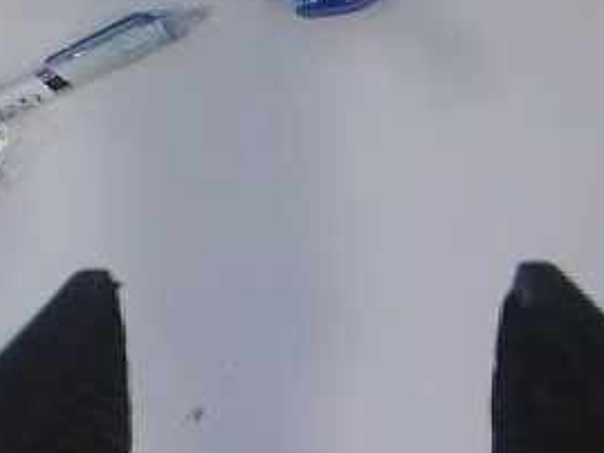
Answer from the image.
what is distance of point column 454, row 319 to the camera
In m, please. A rough figure will do. Reply in plain English. Answer: It's roughly 0.40 m from the lens.
What's the distance to point column 108, row 88 from the camera position in m? A rough figure will do. Reply in plain English. Answer: I'd say 0.41 m.
Give me the direct distance from point column 310, row 171 to point column 573, row 164. In m, please. A rough figure will do. Reply in plain English. Answer: The distance is about 0.10 m.
What's the distance from my viewpoint to point column 573, row 164 in m? A rough figure will do. Reply in plain English. Answer: It's about 0.40 m away.
Does point column 310, row 171 fall at a range of less than 0.6 m from the camera? (yes/no) Answer: Yes
Can you tell how far point column 115, row 23 is from the camera in m? A rough figure will do. Reply in plain English. Answer: Roughly 0.41 m.
